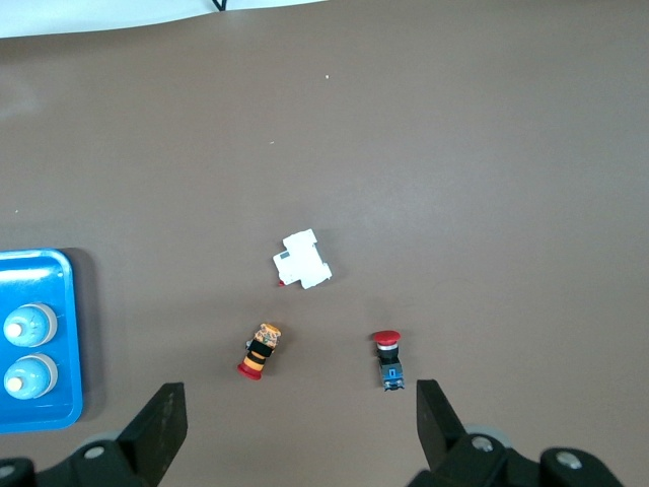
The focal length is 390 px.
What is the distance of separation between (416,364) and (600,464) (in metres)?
0.509

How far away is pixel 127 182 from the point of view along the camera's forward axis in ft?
1.939

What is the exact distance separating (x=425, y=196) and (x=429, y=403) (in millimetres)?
482

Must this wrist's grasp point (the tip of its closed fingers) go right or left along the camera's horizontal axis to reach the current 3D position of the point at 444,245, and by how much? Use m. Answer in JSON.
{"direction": "right", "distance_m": 0.185}

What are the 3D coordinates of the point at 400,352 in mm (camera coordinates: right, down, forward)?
(109, 160, 585)

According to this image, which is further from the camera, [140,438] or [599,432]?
[599,432]

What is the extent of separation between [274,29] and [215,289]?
39.9 centimetres

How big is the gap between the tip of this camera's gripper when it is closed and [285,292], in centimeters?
42.7

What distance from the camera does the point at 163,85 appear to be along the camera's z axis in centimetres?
58.8

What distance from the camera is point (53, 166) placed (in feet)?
1.947

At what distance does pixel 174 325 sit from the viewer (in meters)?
0.592

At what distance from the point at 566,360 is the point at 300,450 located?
0.421 meters

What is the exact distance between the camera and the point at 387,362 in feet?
1.823

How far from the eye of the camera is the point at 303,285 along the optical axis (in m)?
0.554

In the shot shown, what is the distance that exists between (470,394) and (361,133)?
1.383 ft

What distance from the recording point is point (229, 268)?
1.933 ft

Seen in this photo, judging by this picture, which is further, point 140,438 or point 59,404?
point 59,404

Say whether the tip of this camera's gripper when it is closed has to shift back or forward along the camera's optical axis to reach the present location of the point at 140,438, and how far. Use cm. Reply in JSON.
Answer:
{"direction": "back", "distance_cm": 5.0}

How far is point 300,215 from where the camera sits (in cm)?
58.6

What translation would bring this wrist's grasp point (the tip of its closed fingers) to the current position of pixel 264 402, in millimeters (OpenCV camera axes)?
(-84, 178, 427)

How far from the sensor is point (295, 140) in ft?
1.918

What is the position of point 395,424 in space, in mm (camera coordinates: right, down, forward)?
(104, 270, 587)

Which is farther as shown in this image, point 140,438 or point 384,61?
point 384,61

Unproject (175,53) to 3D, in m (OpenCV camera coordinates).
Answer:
(-0.228, -0.289, 0.587)

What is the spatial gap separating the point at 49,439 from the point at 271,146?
1.852 feet
